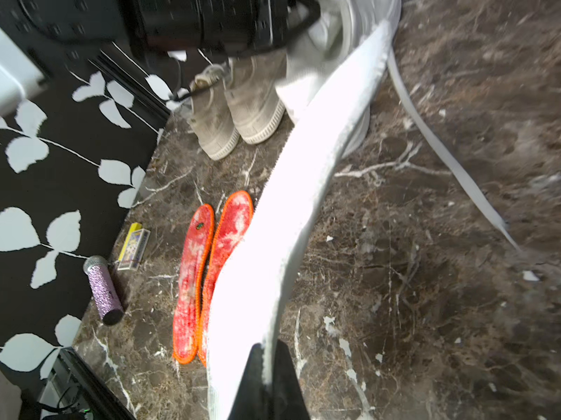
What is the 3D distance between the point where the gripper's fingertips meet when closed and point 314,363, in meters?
0.15

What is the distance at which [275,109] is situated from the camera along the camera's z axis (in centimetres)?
39.0

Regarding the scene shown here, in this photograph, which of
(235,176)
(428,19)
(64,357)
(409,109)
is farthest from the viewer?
(64,357)

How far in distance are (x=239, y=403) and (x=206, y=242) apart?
1.059 feet

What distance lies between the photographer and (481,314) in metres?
0.17

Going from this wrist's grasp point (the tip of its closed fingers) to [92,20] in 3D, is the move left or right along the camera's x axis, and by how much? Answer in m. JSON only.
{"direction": "left", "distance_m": 0.123}

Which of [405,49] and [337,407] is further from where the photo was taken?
[405,49]

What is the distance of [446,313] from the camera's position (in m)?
0.19

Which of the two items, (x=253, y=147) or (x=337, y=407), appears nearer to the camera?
(x=337, y=407)

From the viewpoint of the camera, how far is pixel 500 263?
0.18 meters

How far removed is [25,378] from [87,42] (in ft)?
2.23

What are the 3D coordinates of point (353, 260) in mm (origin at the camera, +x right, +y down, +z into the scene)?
(72, 48, 240)

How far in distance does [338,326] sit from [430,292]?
0.08m

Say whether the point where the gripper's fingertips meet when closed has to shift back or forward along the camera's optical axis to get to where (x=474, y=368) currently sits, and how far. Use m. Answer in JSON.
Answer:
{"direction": "forward", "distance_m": 0.072}

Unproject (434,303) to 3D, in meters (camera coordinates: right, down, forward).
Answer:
(0.120, 0.069, 0.192)

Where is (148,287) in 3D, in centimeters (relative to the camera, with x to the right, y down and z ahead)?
(-25.3, 13.9, 43.1)

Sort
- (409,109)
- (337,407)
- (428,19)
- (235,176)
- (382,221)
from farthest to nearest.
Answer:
(235,176) → (428,19) → (409,109) → (382,221) → (337,407)

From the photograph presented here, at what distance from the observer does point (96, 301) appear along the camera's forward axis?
1.469 feet

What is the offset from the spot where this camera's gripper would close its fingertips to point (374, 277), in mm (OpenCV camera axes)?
(92, 6, 129)

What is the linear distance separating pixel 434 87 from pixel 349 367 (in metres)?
0.28

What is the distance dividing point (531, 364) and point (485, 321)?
0.03 meters

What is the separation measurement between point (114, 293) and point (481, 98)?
0.64 meters

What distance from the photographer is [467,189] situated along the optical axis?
0.697 ft

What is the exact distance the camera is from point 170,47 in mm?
199

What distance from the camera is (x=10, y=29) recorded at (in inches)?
5.44

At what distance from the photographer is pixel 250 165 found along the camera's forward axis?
1.319ft

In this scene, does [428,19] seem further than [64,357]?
No
